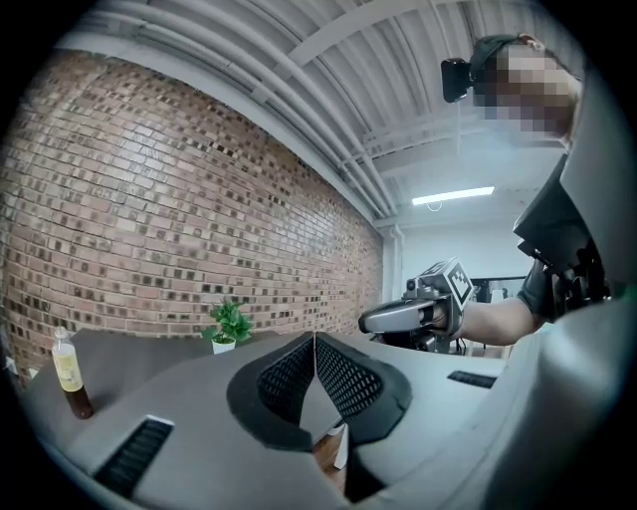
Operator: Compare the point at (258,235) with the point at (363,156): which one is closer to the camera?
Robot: the point at (258,235)
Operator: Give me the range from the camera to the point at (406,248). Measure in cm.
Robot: approx. 292cm
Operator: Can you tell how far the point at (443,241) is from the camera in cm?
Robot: approx. 247cm
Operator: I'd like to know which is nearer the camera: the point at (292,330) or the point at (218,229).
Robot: the point at (218,229)
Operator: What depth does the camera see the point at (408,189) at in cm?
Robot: approx. 239cm
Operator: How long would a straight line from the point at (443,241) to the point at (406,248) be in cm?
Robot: approx. 77cm
